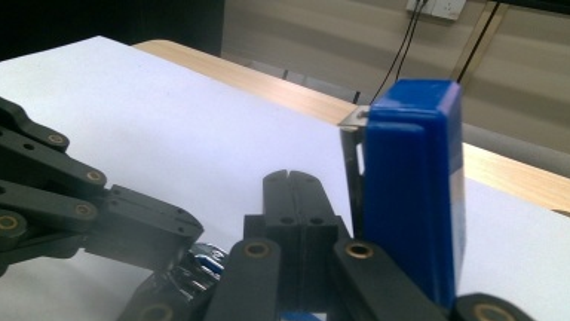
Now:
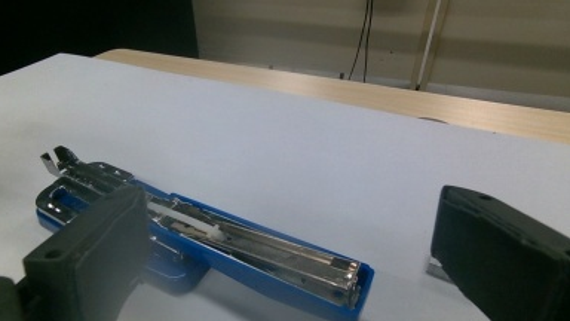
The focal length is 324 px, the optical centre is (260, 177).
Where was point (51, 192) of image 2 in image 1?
[149, 301]
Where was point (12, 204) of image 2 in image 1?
[71, 290]
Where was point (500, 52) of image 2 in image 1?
[530, 103]
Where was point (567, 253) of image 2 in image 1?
on the gripper
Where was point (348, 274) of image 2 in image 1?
out of view
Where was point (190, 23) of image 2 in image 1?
[219, 13]
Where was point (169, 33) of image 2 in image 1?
[197, 21]
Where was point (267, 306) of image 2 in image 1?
out of view
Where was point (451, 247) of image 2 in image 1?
on the gripper
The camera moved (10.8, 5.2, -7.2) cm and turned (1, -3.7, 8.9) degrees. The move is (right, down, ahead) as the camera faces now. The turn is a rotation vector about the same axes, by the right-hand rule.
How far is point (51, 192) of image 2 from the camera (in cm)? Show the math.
Same point in image 1: (149, 301)
Lens distortion: small
Corrected for the turn = (149, 301) rotated by (-1, 3.7, -8.9) degrees = (192, 319)
Disparity in x = 192 - 51 = 141 px
Pixels from centre = 192 - 260 = -68 px
Depth = (focal length · move right - pixels from centre · move ahead) / disparity = (324 · 10.8 - (-68) · (-7.2)) / 141 = (3499.2 - 489.6) / 141 = 3009.6 / 141 = 21.3 cm
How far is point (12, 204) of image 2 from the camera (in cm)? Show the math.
Same point in image 1: (71, 290)
Lens distortion: small
Corrected for the turn = (71, 290) rotated by (-1, 3.7, -8.9) degrees = (116, 318)
Disparity in y = 318 - 204 = 114 px
Pixels from centre = 318 - 177 = 141 px
Depth = (focal length · move down - pixels from centre · move ahead) / disparity = (324 · 5.2 - 141 · (-7.2)) / 114 = (1684.8 - (-1015.2)) / 114 = 2700 / 114 = 23.7 cm
